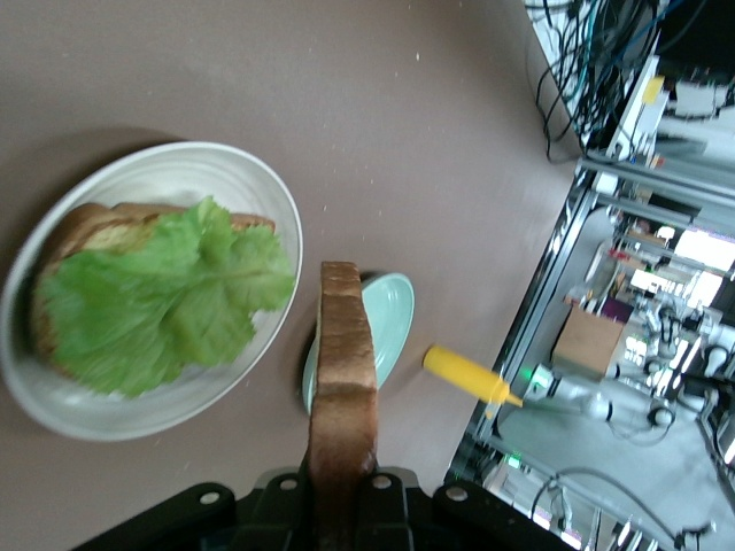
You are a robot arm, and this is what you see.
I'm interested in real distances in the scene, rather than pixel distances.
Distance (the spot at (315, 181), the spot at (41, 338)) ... 23.0 centimeters
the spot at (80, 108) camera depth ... 22.0 centimeters
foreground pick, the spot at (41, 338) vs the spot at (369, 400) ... The spot at (369, 400)
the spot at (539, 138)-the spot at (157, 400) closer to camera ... The spot at (157, 400)
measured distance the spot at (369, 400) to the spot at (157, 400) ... 25.5 centimeters
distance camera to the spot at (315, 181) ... 38.7 centimeters
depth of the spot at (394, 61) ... 41.0 centimeters
